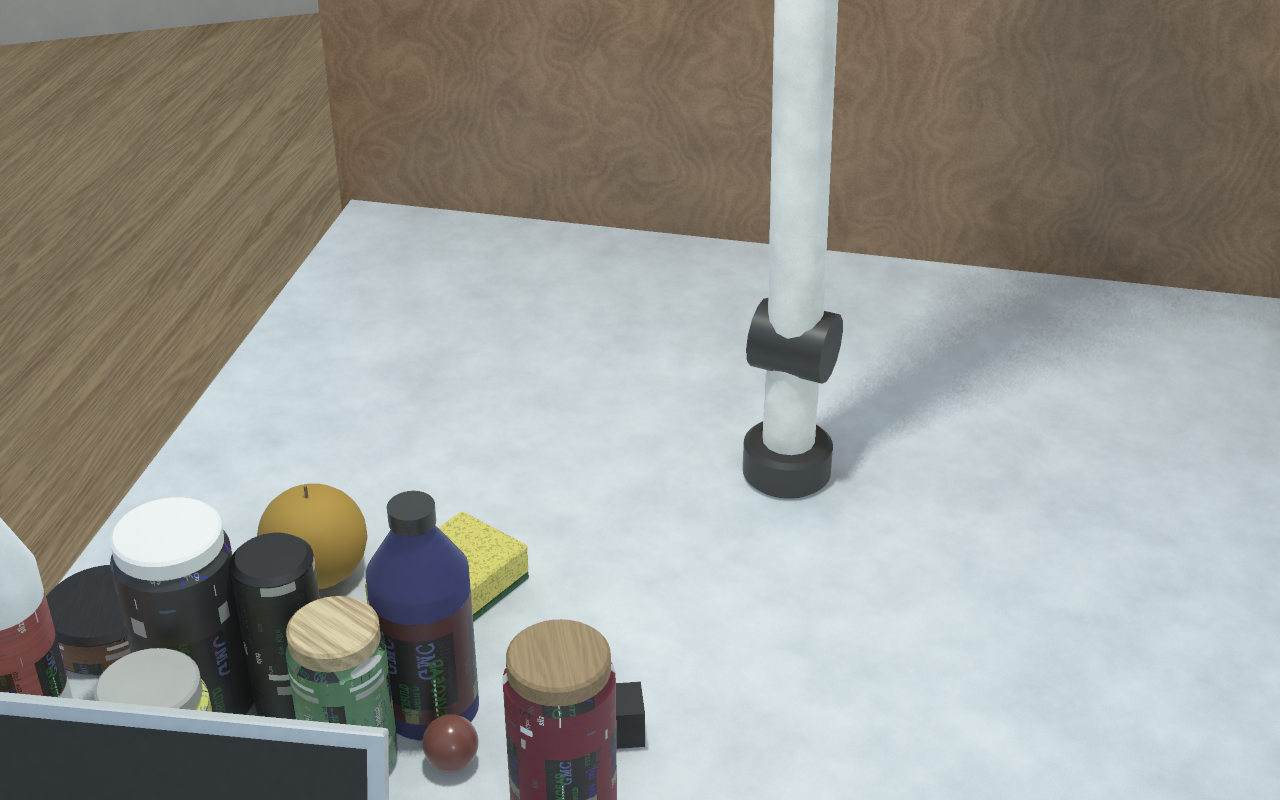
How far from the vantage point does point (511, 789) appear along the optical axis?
1034mm

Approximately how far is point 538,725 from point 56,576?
64.31 inches

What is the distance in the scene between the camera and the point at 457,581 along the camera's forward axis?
1.06 m

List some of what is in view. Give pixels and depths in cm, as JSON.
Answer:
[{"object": "ball", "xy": [450, 742], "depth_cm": 106.8}]

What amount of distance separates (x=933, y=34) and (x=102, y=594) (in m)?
0.86

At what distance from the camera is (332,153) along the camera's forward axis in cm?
351.9

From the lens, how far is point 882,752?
110.3 centimetres

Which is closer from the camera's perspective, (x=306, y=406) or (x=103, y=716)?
(x=103, y=716)

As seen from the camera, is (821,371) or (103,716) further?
(821,371)

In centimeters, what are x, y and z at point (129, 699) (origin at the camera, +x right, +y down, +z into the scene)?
(-30.9, 18.1, 100.8)

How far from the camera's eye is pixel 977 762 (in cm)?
109.6

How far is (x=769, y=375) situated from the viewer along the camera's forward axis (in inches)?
50.64

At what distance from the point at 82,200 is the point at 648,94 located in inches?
82.03

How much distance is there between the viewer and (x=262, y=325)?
1536 mm

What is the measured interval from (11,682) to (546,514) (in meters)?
0.42

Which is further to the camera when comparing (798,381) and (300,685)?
(798,381)

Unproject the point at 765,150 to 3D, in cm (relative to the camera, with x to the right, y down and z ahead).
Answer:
(12.1, -24.0, 160.4)

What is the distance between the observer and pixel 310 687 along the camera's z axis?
1.02m
